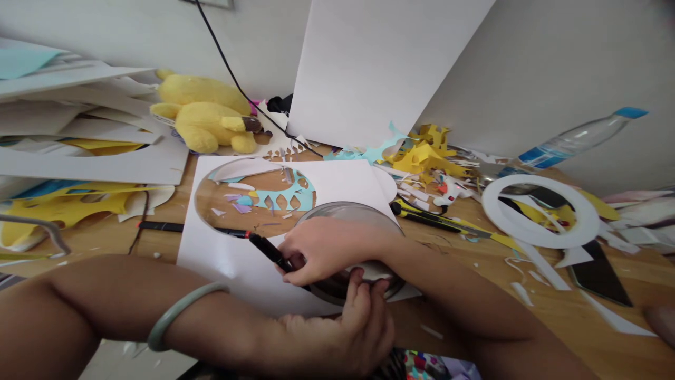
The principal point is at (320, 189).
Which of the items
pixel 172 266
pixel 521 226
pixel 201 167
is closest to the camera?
pixel 172 266

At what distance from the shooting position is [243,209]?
0.284 meters

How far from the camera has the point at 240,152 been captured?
0.359m

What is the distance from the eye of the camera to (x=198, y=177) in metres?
0.273

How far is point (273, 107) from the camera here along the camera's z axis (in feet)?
1.351

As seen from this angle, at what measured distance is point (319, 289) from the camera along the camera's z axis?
21.3cm

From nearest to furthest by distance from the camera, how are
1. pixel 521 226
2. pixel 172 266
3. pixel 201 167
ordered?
pixel 172 266, pixel 201 167, pixel 521 226

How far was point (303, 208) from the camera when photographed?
30.0cm

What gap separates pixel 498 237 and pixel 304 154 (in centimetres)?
44.7

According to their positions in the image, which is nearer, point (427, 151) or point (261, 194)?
point (261, 194)

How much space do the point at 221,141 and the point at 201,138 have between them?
0.055 meters

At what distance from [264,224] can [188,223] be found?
0.103 m

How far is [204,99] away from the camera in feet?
1.095

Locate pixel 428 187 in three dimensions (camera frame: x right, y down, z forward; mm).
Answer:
(249, -5, 384)

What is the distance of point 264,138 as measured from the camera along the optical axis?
1.462 feet

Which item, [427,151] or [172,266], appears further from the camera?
[427,151]

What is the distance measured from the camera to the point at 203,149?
31.2 cm

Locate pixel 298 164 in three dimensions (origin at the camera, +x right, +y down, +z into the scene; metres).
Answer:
(-0.045, -0.071, 0.355)

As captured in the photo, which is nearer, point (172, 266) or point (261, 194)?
point (172, 266)

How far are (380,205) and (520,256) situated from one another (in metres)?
0.263

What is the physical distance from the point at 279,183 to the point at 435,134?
0.398 metres

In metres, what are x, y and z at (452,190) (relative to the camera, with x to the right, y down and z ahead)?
(0.283, 0.003, 0.357)

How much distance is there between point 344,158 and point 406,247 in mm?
271
